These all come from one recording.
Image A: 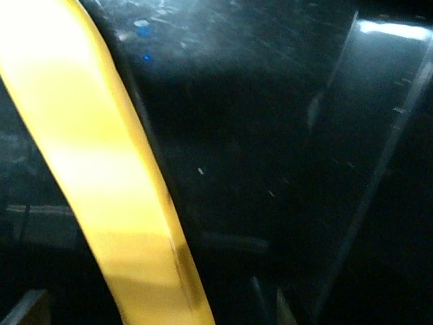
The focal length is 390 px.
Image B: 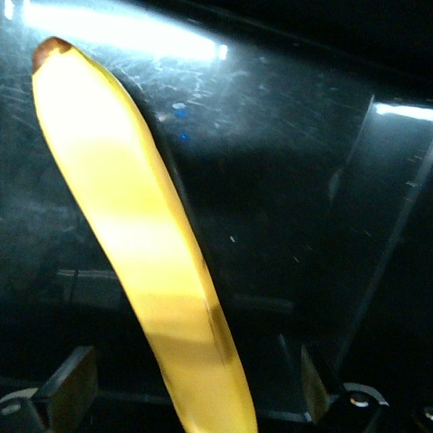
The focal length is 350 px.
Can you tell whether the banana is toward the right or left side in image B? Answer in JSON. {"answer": "left"}
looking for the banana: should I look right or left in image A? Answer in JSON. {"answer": "left"}
